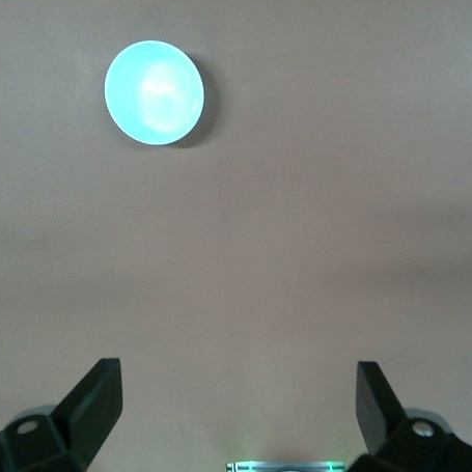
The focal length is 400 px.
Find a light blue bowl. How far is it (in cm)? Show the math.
Position in the image: (155, 90)
Edges: (154, 42), (154, 144)
Size in the image = 144 - 42 = 102 px
Actual size ≈ 12.1 cm
Distance from the camera = focal length * actual size / size in the image = 400 * 12.1 / 102 = 47.5 cm
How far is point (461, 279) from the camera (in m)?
0.570
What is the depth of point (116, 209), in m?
0.560
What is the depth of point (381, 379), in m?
0.131
